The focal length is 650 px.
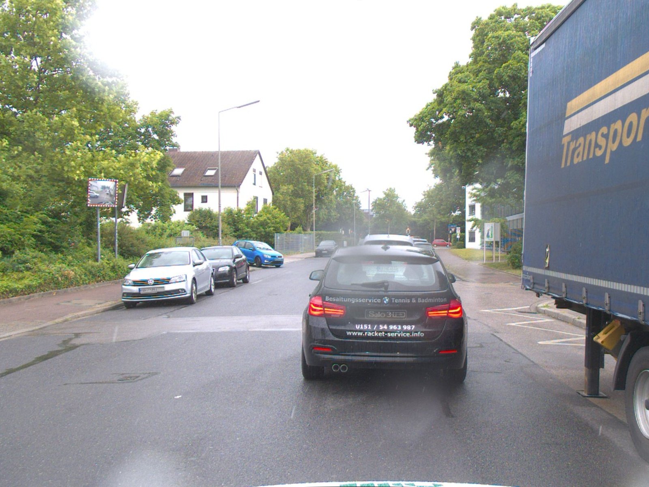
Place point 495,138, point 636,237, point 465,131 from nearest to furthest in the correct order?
1. point 636,237
2. point 495,138
3. point 465,131

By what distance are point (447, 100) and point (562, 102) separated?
25278 millimetres

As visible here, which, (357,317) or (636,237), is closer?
(636,237)

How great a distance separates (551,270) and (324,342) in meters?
2.50

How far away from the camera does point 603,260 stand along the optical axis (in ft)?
17.5

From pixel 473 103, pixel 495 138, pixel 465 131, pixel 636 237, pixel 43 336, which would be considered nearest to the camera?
pixel 636 237

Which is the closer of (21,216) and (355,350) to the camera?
(355,350)

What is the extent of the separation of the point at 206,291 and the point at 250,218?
129 ft

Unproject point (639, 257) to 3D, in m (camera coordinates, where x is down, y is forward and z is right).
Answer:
(0.10, 4.68, 2.30)

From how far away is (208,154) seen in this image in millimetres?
69196

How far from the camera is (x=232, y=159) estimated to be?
67569 mm

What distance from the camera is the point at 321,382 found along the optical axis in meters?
6.20

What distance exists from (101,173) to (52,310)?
374 inches

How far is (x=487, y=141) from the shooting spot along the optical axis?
32167 mm

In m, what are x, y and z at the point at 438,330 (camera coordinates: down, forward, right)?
(0.80, 6.28, 1.10)

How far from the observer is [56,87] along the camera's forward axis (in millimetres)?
24807

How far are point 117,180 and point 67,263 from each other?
3.23m

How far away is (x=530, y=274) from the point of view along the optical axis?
7440 mm

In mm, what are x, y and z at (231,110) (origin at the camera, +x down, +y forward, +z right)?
(-7265, 37728, -5310)

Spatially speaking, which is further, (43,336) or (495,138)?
(495,138)

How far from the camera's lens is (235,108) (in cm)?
3766

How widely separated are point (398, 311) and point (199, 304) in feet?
35.8

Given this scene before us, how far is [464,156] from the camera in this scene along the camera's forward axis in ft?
101
